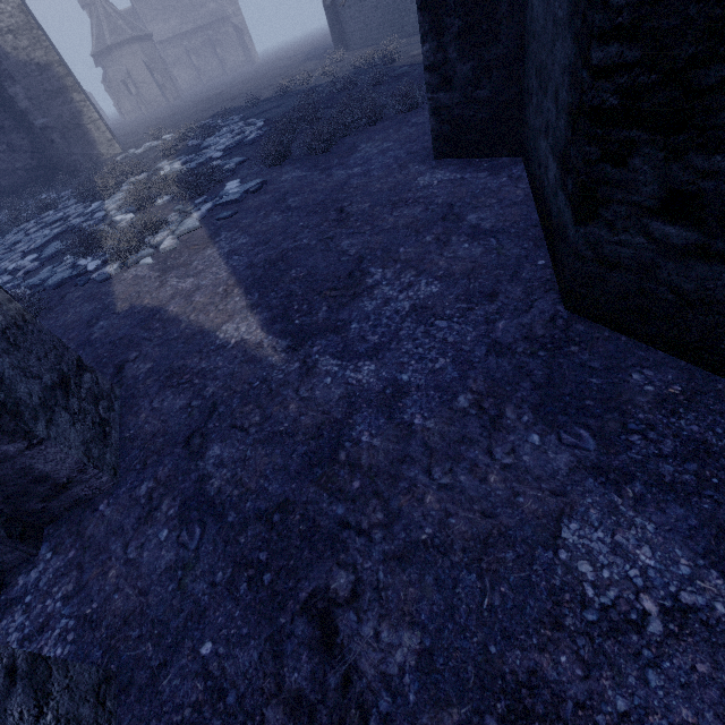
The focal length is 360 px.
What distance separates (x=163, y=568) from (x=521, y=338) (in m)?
2.61

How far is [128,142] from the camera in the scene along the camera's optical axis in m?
23.9

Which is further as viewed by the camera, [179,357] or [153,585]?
[179,357]

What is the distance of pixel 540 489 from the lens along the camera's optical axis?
69.4 inches

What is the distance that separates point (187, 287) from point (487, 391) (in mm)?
4053

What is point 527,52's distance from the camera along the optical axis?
3.51m

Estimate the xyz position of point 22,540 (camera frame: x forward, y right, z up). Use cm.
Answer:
(230, -216, -113)

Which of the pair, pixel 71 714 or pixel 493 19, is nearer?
pixel 71 714

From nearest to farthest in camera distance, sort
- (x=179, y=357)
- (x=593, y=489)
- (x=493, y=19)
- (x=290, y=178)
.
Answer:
1. (x=593, y=489)
2. (x=179, y=357)
3. (x=493, y=19)
4. (x=290, y=178)

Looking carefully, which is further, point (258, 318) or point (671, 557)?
point (258, 318)

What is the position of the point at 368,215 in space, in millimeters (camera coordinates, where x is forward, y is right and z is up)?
(4605, 79, 1864)

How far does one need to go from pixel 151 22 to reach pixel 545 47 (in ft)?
269

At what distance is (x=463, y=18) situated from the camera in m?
3.97

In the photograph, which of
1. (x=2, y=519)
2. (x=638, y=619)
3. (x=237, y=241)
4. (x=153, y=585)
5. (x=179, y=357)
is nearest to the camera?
(x=638, y=619)

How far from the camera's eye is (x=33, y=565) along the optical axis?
2312mm

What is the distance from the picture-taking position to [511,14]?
12.0 ft

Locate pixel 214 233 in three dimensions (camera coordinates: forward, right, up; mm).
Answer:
(5844, -2383, 2073)

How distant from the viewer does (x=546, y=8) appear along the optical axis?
8.24 feet

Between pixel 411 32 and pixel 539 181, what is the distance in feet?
73.7

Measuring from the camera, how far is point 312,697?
1.47m

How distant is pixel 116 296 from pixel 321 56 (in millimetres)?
32942

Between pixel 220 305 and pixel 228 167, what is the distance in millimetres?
6432

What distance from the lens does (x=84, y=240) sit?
662 centimetres
